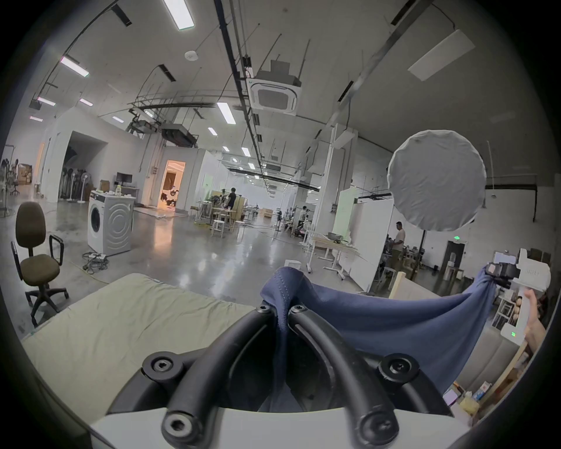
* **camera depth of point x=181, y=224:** 182.1 inches.
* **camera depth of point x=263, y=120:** 250.3 inches.
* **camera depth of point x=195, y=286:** 71.4 inches.
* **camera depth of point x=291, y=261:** 132.5 inches.
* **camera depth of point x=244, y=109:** 144.1 inches.
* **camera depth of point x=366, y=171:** 244.6 inches.
